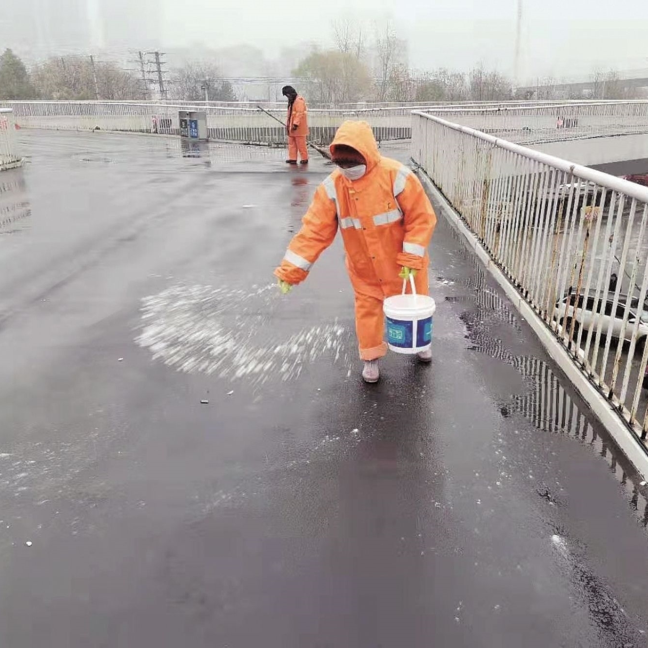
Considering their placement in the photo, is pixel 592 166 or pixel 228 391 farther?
pixel 592 166

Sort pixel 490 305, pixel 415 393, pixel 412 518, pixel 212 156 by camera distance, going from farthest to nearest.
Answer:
1. pixel 212 156
2. pixel 490 305
3. pixel 415 393
4. pixel 412 518

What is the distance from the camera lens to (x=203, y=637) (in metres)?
2.01

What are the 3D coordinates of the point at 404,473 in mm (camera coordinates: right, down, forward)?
(388, 719, 2867)

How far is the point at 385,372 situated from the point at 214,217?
553cm

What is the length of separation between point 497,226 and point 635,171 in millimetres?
24457

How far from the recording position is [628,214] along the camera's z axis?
3275 millimetres

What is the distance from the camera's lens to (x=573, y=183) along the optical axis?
12.7 ft

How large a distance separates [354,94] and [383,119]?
5757 cm

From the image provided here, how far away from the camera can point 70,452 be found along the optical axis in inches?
121

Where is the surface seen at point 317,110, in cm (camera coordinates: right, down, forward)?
(-24, -765, 2130)

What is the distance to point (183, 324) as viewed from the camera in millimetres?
4730

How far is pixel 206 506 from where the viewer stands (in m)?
2.65

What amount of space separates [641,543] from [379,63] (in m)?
82.0

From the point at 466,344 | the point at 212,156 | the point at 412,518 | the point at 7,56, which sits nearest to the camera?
the point at 412,518

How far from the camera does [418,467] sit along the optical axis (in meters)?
2.91

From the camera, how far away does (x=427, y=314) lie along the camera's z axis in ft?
11.4

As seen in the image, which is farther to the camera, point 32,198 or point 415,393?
point 32,198

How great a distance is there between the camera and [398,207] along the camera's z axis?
3461mm

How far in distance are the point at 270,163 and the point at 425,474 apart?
13.2 meters

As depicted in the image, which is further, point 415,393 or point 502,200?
point 502,200

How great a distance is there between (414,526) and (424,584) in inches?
12.6

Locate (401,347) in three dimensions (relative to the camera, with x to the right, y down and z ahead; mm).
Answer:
(461, 142, 3535)
